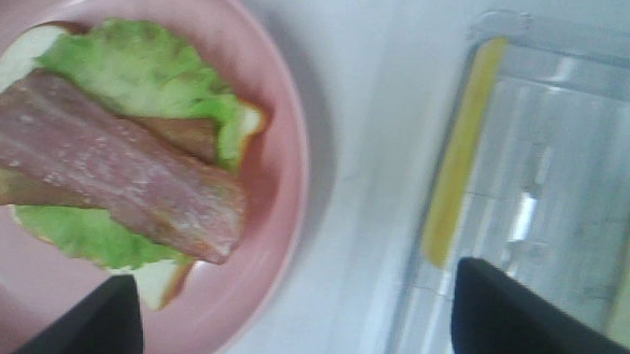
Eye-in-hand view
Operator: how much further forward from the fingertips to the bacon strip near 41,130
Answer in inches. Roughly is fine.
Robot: About 6 inches along the axis.
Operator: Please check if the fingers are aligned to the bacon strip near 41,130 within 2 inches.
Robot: no
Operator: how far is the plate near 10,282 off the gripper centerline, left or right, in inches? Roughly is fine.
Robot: It comes to 6 inches to the left.
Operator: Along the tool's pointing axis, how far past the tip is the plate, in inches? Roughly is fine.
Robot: Roughly 6 inches ahead of the tips.
